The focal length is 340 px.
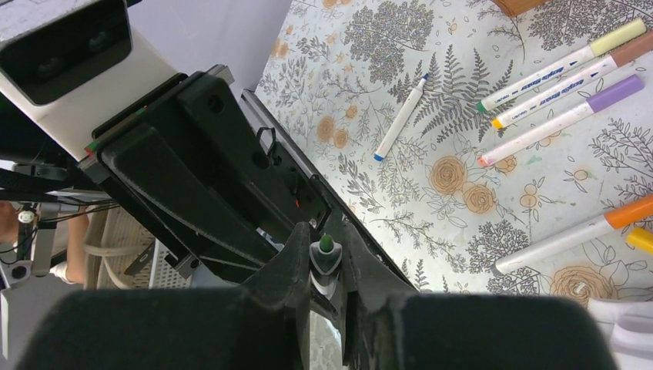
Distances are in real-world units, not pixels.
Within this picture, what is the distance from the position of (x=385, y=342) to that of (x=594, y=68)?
0.309 metres

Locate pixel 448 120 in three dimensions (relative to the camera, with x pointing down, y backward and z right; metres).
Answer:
(-0.071, -0.347, 0.124)

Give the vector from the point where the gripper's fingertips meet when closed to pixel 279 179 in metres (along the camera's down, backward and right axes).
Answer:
(-0.022, -0.018, -0.024)

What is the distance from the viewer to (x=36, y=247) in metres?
0.671

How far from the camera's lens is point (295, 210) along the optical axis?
6.60 inches

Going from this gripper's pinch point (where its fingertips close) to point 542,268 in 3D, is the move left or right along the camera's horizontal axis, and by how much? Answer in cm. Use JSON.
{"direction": "right", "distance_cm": 17.3}

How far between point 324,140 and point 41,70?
39.2cm

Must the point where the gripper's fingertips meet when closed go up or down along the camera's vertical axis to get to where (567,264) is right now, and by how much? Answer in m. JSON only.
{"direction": "down", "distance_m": 0.041}

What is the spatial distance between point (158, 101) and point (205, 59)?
0.577 metres

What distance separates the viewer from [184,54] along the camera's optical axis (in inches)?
24.63

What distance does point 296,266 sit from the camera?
0.092 m

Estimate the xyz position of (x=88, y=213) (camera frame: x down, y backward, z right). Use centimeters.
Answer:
(5.3, -71.1, -51.7)

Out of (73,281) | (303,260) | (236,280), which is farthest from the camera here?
(73,281)

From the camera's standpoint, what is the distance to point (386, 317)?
33mm

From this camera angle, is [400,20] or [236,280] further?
[400,20]

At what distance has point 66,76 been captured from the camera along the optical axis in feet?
0.419

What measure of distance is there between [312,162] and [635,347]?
402mm

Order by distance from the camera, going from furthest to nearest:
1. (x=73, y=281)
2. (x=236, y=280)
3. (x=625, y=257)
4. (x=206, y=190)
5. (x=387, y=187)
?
1. (x=73, y=281)
2. (x=387, y=187)
3. (x=625, y=257)
4. (x=236, y=280)
5. (x=206, y=190)

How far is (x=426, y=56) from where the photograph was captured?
0.377m

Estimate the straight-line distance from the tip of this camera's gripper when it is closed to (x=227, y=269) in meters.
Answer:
0.073

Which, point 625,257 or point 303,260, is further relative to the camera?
point 625,257

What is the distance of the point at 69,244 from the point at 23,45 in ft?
2.529

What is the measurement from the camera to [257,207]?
0.557 ft

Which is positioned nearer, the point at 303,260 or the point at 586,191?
the point at 303,260

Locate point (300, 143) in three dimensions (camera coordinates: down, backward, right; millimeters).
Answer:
(-74, -543, -47)

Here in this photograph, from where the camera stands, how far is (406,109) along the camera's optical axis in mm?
379

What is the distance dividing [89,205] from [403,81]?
670 millimetres
